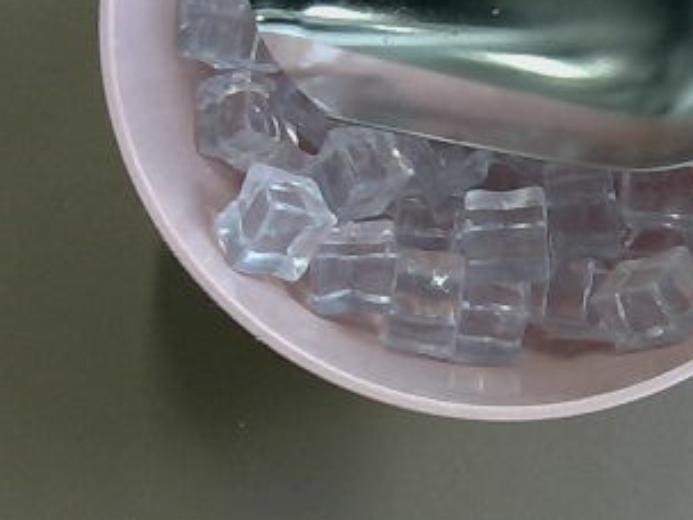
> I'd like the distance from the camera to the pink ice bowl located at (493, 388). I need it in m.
Estimated at 0.27 meters.
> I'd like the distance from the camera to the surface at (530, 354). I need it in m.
Estimated at 0.30 meters.
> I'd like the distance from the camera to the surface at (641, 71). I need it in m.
Estimated at 0.25 meters.
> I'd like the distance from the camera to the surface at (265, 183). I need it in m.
Estimated at 0.29 meters.
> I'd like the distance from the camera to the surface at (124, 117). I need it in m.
Estimated at 0.27 meters.
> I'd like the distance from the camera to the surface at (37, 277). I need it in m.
Estimated at 0.36 meters.
